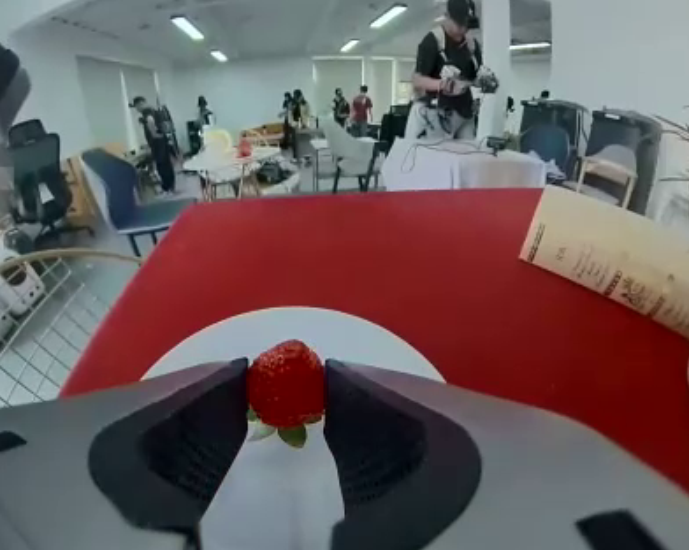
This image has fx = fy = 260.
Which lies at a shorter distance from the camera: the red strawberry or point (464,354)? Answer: red strawberry
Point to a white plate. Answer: (380,340)
